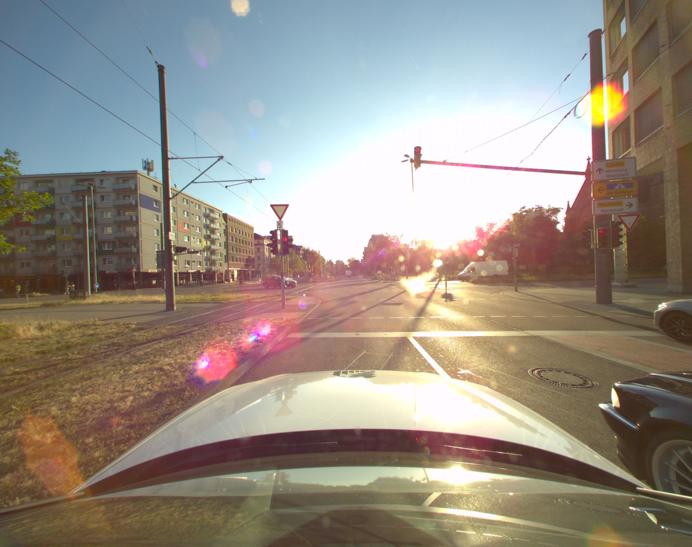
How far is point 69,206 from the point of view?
1824 inches

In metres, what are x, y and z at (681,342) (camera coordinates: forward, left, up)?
(5.42, -6.91, -1.45)

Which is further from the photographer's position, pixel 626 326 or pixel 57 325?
pixel 57 325

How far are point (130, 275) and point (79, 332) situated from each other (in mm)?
46837

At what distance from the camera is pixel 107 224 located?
46.2 meters

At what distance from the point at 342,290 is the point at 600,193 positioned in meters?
17.6

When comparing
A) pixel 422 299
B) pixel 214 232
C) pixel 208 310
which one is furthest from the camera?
pixel 214 232

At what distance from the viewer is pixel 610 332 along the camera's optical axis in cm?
631

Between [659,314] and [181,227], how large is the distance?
69158 millimetres

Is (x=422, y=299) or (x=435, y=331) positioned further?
(x=422, y=299)

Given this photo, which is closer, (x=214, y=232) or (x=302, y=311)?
(x=302, y=311)

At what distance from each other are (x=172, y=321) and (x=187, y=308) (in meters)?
3.83

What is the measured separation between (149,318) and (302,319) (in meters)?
6.26

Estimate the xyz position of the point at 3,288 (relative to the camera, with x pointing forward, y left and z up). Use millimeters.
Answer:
(47391, 63621, -2908)

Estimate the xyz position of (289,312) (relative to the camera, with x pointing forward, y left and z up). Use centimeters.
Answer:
(1045, 248, -160)

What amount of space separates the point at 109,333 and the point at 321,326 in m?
6.06

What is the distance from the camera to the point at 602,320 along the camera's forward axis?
8000mm

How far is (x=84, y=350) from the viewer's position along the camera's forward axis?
19.1ft

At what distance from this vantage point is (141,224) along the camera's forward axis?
154 feet

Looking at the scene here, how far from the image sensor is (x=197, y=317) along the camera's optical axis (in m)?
9.99

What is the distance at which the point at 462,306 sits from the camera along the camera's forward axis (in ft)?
37.1

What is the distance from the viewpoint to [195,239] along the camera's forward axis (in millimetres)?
62233

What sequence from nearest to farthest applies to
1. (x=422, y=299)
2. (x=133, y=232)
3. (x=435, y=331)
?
(x=435, y=331) → (x=422, y=299) → (x=133, y=232)
